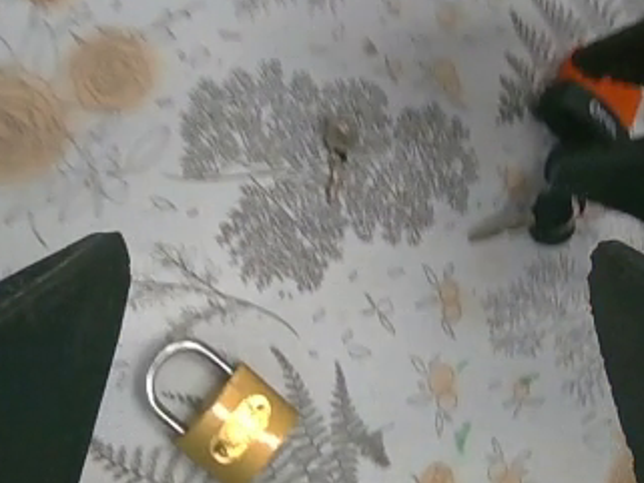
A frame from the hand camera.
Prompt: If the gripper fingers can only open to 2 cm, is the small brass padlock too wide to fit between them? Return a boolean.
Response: True

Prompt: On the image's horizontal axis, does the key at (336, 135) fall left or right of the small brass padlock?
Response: Right.

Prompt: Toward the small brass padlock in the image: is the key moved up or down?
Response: Down.

